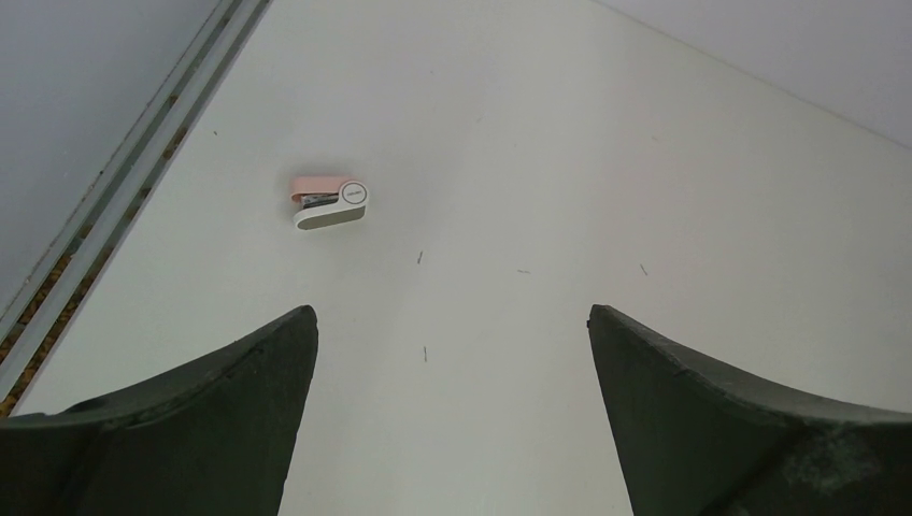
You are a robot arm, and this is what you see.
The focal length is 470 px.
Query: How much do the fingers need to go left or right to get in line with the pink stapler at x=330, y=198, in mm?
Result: It comes to 107 mm left.
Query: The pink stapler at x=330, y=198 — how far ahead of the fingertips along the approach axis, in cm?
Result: 21.2 cm ahead.
